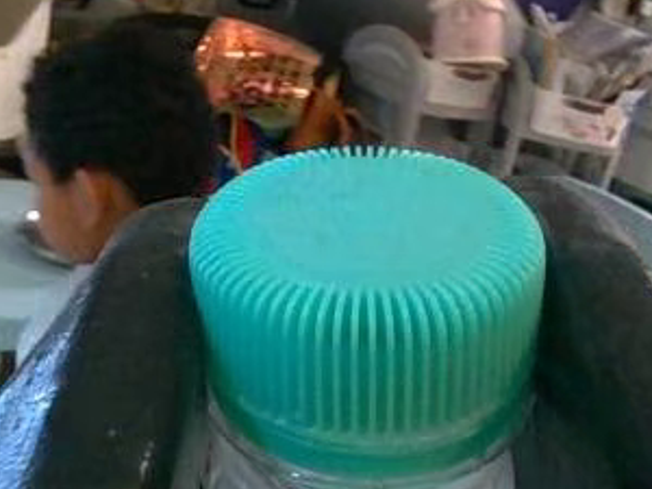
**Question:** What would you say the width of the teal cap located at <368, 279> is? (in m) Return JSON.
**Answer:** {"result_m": 0.027}

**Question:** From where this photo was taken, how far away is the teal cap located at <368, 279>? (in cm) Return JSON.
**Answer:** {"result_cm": 6.8}

